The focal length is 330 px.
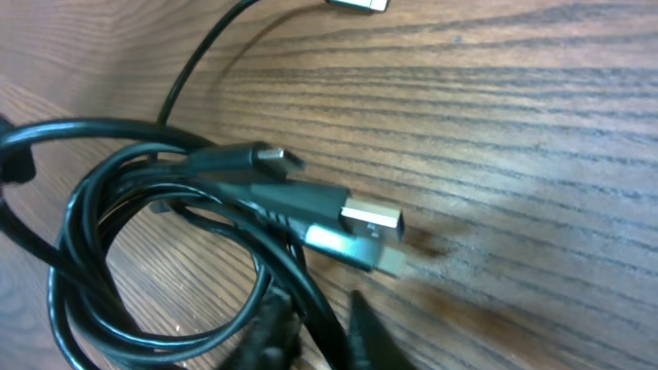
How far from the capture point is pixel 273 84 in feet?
0.616

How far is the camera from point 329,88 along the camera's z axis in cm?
16.9

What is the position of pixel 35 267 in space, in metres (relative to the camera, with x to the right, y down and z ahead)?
(-0.248, 0.072, 0.282)

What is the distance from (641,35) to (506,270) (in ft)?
0.298

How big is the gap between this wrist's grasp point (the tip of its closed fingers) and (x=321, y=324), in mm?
8

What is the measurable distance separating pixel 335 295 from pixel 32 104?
1.330ft

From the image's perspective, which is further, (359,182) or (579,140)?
(359,182)

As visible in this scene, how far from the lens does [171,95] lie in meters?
0.226

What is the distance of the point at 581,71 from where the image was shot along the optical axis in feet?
0.384

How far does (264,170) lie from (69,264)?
0.078m

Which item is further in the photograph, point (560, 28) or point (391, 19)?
point (391, 19)

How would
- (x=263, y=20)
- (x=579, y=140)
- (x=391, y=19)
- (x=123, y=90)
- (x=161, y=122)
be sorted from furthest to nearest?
1. (x=123, y=90)
2. (x=161, y=122)
3. (x=263, y=20)
4. (x=391, y=19)
5. (x=579, y=140)

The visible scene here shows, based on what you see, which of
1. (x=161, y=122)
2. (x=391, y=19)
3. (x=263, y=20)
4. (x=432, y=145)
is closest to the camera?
(x=432, y=145)

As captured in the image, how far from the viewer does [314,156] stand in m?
0.165

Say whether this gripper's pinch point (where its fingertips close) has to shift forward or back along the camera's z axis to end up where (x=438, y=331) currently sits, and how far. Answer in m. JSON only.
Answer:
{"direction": "forward", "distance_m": 0.028}

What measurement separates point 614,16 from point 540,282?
96 mm

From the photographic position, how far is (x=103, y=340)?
112 millimetres

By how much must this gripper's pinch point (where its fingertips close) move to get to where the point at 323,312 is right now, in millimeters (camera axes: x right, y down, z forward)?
(-1, 0, -6)

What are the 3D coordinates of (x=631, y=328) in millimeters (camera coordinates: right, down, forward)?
(91, 43, 98)

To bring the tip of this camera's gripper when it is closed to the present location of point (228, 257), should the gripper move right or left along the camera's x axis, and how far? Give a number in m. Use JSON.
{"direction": "left", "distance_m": 0.052}

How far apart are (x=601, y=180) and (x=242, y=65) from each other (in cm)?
18.6

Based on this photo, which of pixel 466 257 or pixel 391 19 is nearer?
pixel 466 257

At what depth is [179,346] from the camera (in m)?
0.114

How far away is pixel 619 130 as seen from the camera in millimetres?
109

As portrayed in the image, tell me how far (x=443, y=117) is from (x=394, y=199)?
0.130 feet

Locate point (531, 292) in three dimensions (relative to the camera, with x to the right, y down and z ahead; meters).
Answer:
(0.069, 0.037, 0.112)

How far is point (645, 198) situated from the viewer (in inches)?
4.03
